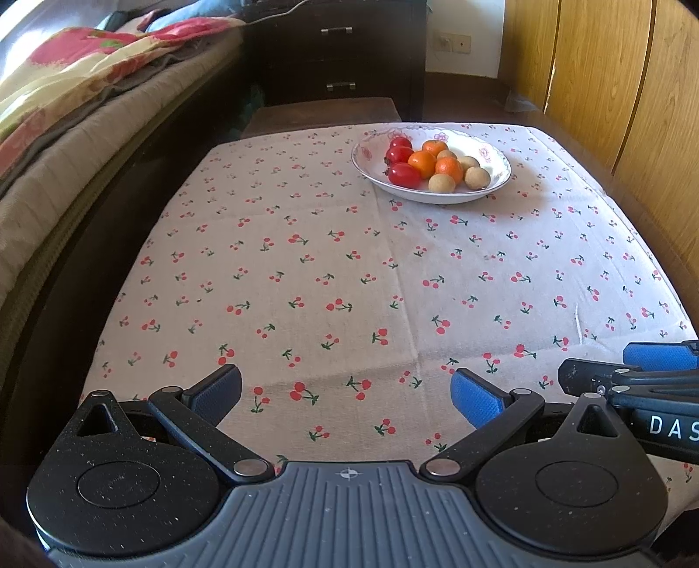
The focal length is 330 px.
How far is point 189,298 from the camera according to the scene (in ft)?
0.857

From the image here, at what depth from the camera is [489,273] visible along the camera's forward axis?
26.7 cm

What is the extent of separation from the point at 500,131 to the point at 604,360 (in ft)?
1.363

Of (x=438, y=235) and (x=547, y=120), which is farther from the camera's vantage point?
(x=547, y=120)

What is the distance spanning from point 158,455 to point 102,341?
0.248 meters

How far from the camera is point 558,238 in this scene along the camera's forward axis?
28.9 cm

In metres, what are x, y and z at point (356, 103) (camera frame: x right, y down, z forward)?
(0.015, -0.372, 0.554)

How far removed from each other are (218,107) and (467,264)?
0.660 meters

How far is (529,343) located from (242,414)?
0.212 meters

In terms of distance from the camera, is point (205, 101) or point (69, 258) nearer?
point (69, 258)

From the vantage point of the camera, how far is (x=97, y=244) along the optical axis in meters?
0.269

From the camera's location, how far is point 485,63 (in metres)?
1.109

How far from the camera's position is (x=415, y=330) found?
235mm

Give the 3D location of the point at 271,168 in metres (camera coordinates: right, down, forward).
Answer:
(-0.102, -0.170, 0.406)

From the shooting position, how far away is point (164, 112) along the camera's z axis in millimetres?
423

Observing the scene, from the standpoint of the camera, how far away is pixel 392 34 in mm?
763

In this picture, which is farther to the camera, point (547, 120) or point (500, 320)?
point (547, 120)

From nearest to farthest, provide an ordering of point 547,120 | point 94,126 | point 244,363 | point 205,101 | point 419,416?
point 419,416 < point 244,363 < point 94,126 < point 205,101 < point 547,120

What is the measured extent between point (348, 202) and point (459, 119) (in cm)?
102.6

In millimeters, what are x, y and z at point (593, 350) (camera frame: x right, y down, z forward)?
(197, 43, 207)

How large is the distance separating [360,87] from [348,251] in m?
0.889

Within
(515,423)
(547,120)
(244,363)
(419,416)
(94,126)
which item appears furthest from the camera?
(547,120)

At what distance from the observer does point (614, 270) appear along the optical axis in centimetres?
25.5
